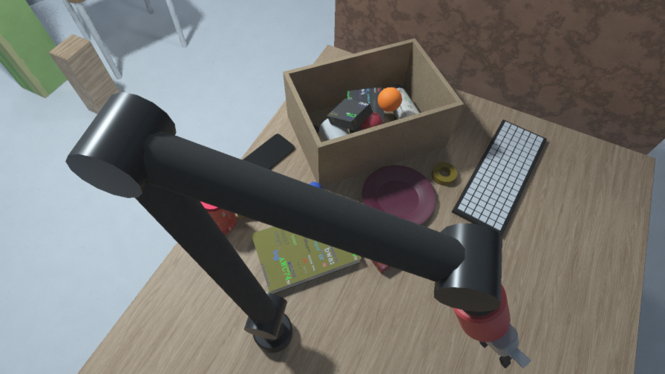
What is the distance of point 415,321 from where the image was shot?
0.906 m

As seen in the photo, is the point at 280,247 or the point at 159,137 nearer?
the point at 159,137

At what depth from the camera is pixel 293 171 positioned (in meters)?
1.109

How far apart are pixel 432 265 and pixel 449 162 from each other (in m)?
0.789

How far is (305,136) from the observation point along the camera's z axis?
104.6 centimetres

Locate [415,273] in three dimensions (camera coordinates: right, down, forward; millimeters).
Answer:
(80, 83, 399)

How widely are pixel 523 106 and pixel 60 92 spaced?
6.943ft

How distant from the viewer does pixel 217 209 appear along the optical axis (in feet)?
2.980

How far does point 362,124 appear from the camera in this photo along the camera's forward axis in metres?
1.042

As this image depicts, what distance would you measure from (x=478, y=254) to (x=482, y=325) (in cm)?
11.2

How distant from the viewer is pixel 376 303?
926 millimetres

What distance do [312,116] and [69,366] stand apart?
118.3cm

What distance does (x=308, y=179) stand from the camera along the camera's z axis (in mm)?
1095

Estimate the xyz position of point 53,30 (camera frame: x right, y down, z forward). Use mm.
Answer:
(-1560, -872, 2323)

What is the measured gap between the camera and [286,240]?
3.202ft

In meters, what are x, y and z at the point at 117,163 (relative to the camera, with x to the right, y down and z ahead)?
(-0.167, -0.018, 0.323)

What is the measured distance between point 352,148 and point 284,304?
0.407 m

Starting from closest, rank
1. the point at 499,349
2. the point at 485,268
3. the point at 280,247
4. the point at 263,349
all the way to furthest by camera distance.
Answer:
the point at 485,268 < the point at 499,349 < the point at 263,349 < the point at 280,247

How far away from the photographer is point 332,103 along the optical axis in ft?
4.002

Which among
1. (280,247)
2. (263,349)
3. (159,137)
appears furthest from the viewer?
(280,247)

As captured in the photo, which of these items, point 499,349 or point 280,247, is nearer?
point 499,349

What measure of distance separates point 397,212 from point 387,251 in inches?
26.43

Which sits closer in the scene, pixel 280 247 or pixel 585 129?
pixel 280 247
